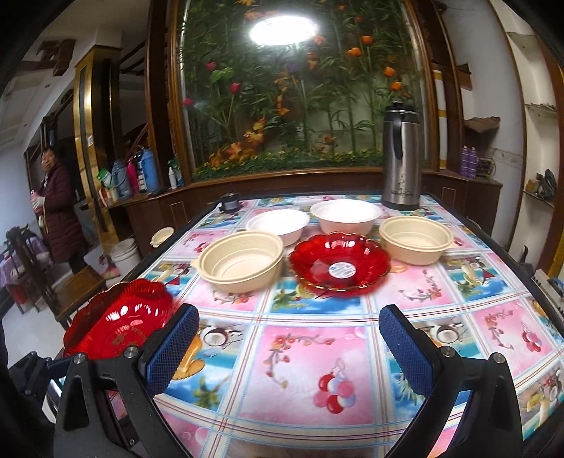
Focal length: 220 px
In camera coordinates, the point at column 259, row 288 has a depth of 32.7 centimetres.
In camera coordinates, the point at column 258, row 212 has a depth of 64.8 centimetres.
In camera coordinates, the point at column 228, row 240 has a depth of 39.3 centimetres.
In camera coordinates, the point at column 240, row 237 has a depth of 39.9 centimetres.
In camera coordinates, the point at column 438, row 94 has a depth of 101.2 centimetres.
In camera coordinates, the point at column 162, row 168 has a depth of 141.7 centimetres.
